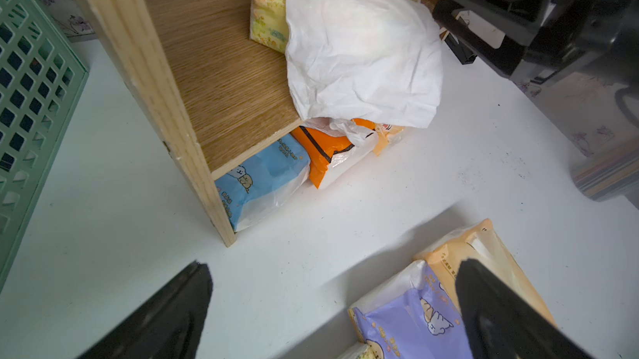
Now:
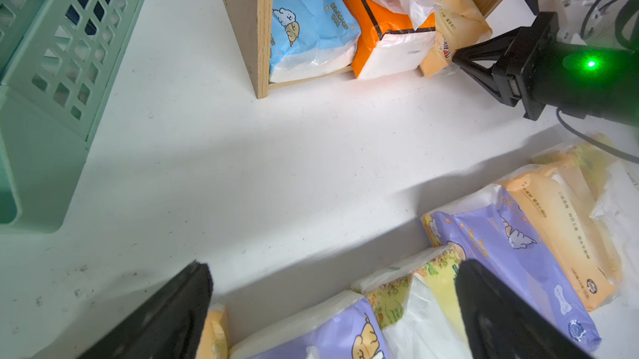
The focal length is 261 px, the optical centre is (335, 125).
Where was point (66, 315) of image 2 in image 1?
out of view
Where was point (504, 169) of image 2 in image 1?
[431, 236]
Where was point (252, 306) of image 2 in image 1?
out of view
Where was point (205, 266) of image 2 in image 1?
on the gripper
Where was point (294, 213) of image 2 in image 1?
[216, 330]
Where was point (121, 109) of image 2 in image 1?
[34, 250]
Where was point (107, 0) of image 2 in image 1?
[18, 147]
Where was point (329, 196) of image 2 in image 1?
[253, 303]
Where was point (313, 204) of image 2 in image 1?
[236, 316]
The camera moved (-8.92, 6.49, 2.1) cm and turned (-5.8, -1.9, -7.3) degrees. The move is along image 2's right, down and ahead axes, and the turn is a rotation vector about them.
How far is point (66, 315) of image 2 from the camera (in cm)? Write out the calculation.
In image 1: out of view, so can't triangulate
Depth by eye ≈ 18.6 cm
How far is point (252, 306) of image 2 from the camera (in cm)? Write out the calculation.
In image 1: out of view, so can't triangulate
Depth by eye ≈ 21.6 cm
